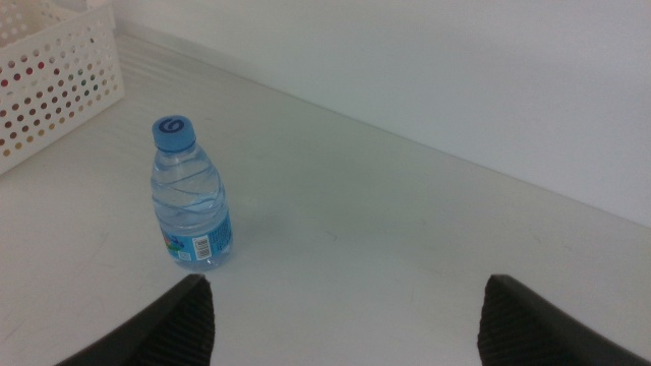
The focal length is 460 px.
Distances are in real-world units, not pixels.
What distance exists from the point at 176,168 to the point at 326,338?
205mm

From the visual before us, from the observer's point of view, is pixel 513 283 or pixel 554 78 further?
pixel 554 78

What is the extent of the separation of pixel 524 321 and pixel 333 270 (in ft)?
1.301

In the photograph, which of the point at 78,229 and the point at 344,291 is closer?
the point at 344,291

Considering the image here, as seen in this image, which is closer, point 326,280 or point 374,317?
point 374,317

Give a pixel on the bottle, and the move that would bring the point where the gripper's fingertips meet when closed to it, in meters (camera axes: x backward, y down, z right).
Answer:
[190,198], offset (-0.277, -0.018, -0.122)

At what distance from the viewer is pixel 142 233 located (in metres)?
0.513

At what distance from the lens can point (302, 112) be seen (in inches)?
27.42

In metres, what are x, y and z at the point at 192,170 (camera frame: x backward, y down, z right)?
(-0.388, -0.011, -0.112)

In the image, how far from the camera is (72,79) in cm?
57.7

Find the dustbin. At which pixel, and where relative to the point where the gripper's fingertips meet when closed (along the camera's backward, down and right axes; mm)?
(51,82), offset (-429, -150, -331)

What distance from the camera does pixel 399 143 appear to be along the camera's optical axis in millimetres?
648

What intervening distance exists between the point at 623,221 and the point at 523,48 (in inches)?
9.61

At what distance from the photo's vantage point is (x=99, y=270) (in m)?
0.474

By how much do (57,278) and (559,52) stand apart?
0.563 meters

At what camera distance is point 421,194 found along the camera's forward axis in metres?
0.574

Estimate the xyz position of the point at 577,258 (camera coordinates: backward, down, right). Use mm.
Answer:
(-509, 83, 277)

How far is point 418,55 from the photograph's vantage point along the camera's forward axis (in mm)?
566

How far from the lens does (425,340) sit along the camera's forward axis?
1.417ft
